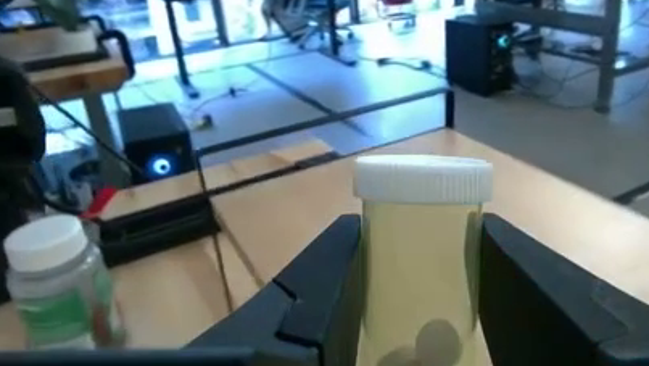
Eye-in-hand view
As the crow flies, point (x=313, y=155) to the pale yellowish medicine bottle at (x=421, y=289) is 665 mm.
The pale yellowish medicine bottle at (x=421, y=289) lies at roughly 95 mm from the camera.
As the crow flies, point (x=411, y=194) to point (x=281, y=7) is 4918 mm.
Along the camera's viewing axis, point (x=627, y=287) is 225 mm out.
From the camera's viewpoint, the closer of point (x=411, y=194) and point (x=298, y=150) is point (x=411, y=194).
The camera is separated from point (x=281, y=7) by 4724 mm.
